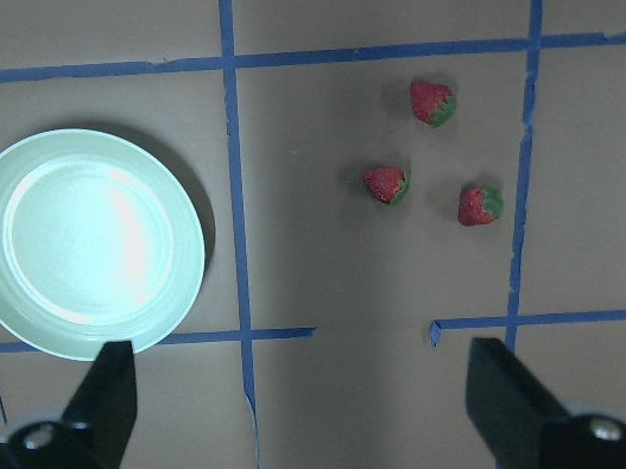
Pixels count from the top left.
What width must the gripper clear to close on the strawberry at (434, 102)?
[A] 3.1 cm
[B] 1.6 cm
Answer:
A
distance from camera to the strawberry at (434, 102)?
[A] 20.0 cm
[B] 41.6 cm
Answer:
B
